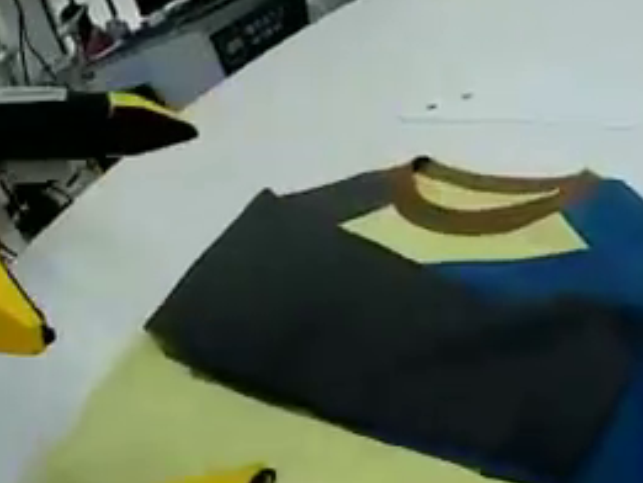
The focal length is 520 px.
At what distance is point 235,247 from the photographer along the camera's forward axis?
378mm

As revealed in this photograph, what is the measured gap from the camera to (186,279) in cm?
36.7

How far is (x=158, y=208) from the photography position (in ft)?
1.723

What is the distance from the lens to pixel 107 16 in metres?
4.961

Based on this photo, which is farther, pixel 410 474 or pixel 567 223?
pixel 567 223

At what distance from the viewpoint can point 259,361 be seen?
0.280 meters

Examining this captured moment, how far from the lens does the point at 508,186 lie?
1.043ft

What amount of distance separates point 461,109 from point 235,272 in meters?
0.241

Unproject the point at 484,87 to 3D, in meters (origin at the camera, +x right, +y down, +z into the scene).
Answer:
(0.148, -0.147, 0.457)

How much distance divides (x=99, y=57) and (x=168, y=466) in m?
2.870

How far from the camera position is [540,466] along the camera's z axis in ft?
0.569

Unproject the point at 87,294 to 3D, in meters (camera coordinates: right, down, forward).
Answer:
(-0.220, 0.046, 0.446)

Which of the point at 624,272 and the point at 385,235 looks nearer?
the point at 624,272

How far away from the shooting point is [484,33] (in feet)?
1.929

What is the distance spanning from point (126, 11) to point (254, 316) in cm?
543.8

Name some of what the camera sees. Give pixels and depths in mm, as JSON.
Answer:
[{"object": "colour-block T-shirt", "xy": [466, 368], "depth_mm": 224}, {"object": "brown ribbed collar", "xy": [491, 200], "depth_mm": 311}]

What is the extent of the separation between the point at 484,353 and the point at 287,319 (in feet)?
0.388
